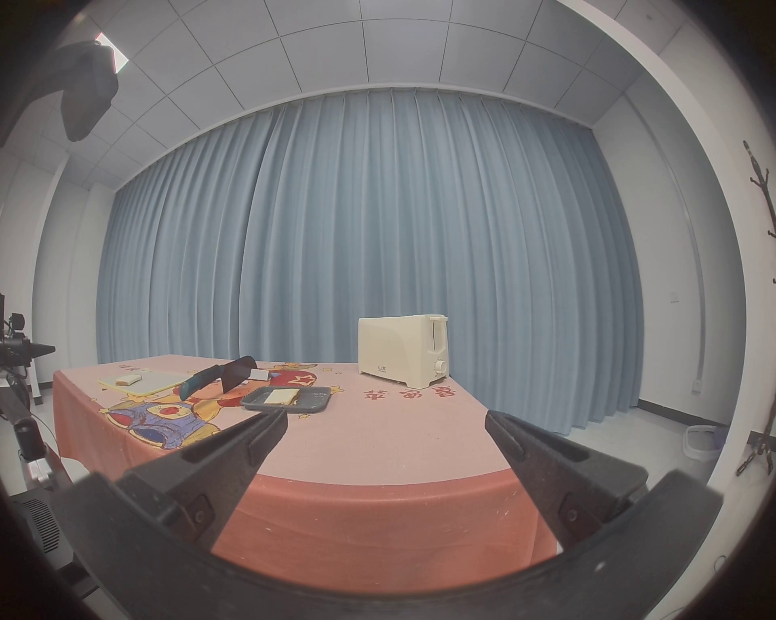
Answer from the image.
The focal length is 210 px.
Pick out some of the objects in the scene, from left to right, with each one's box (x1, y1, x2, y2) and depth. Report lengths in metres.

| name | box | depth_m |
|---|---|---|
| blue curtain | [97, 89, 643, 433] | 1.282 |
| dark gray tray | [241, 385, 331, 413] | 0.369 |
| bread slice | [263, 388, 299, 405] | 0.352 |
| cream toaster | [358, 314, 449, 389] | 0.453 |

